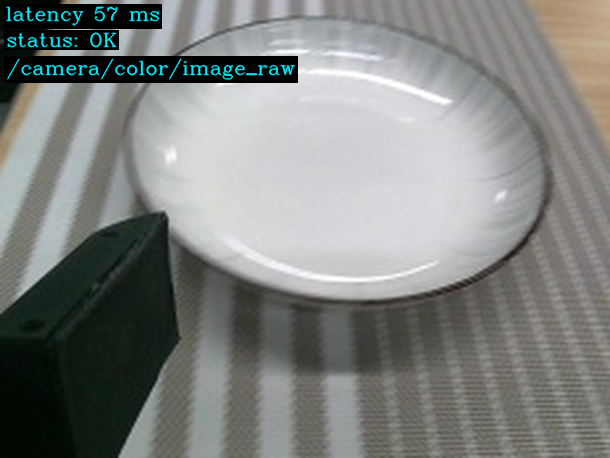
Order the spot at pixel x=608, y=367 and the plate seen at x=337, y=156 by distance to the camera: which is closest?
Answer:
spot at pixel x=608, y=367
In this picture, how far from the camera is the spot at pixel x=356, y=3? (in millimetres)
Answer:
376
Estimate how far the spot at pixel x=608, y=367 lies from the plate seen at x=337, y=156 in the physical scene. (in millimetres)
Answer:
146
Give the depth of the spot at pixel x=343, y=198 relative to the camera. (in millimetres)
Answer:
255
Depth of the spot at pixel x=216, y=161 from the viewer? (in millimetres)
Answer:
261
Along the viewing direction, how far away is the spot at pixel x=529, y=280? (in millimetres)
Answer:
238
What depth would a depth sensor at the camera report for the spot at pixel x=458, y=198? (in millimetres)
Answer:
257
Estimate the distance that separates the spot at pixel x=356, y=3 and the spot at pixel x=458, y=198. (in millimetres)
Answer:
184
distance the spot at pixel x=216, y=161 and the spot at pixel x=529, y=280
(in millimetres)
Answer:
147
